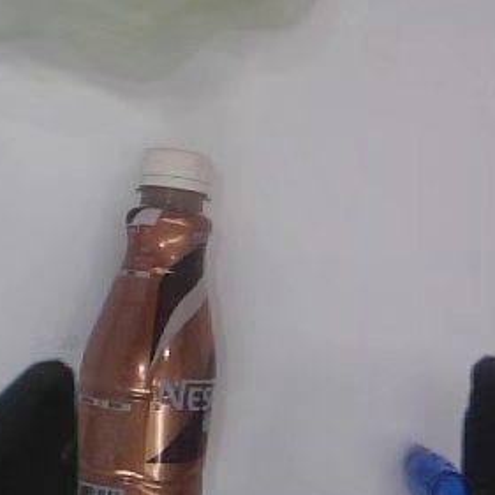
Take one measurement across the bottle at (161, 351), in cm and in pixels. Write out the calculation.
Actual span ≈ 5.2 cm
Edge pixels: (89, 343), (213, 358)
Span in pixels = √((213 − 89)² + (358 − 343)²) = 125 px
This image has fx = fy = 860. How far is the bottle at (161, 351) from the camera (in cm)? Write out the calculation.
Depth = focal length × actual span / span in pixels = 860 × 5.2 / 125 = 35.8 cm
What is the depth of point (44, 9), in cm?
40.9
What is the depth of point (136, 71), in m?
0.413
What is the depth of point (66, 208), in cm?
40.4
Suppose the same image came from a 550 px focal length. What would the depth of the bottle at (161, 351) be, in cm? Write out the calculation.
Depth = focal length × actual span / span in pixels = 550 × 5.2 / 125 = 22.9 cm
